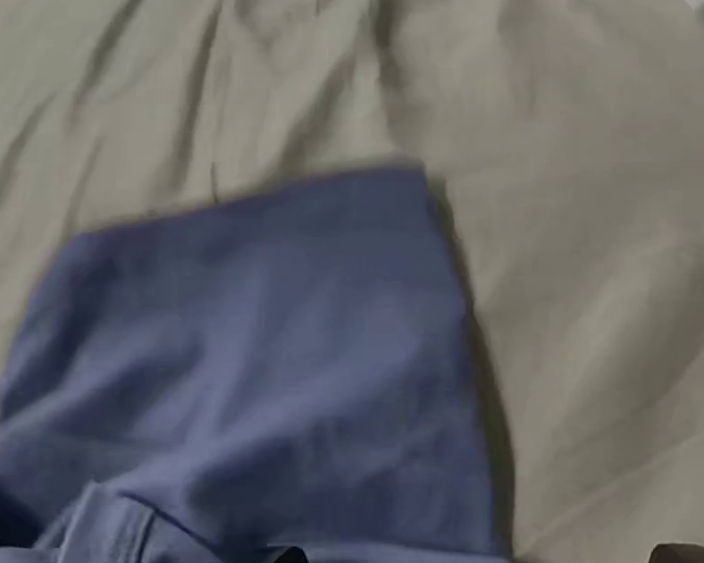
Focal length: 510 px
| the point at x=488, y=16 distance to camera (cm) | 21.3 |
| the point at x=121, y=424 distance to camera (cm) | 14.2 |
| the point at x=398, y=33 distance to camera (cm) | 21.5 |
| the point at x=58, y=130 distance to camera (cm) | 23.4 |
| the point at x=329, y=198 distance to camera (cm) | 16.0 |
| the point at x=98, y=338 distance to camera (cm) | 15.8 |
